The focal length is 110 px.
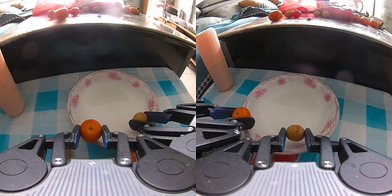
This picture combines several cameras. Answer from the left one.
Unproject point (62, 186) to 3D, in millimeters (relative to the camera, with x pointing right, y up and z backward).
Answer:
(-16, -41, -39)

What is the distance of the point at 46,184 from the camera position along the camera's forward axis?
1.49 inches

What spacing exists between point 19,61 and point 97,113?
0.760 ft

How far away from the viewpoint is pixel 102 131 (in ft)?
0.451

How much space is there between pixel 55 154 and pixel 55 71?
0.835ft

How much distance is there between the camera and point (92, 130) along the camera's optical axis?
13.4cm

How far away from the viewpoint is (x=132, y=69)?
0.317 m

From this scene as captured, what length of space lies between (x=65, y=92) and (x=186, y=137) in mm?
253

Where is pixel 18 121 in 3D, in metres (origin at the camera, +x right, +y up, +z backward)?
(-0.177, -0.052, -0.204)

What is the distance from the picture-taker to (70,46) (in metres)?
0.230

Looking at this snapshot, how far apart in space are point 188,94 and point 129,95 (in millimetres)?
224

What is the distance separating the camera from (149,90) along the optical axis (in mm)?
237

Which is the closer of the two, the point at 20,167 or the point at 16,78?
the point at 20,167

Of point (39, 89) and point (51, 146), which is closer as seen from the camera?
point (51, 146)

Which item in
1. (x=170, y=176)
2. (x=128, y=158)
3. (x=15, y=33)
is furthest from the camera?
(x=15, y=33)

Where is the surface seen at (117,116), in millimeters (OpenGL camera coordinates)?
(40, -37, -225)

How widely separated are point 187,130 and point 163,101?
0.190 meters

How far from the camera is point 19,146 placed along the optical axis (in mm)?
67

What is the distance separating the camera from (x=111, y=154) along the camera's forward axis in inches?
7.18

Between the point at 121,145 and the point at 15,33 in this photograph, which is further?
the point at 15,33

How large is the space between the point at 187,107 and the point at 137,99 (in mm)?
125

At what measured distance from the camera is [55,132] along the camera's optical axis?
0.201 meters

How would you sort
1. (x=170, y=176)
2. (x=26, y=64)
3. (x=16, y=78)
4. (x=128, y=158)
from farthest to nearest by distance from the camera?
(x=16, y=78)
(x=26, y=64)
(x=128, y=158)
(x=170, y=176)
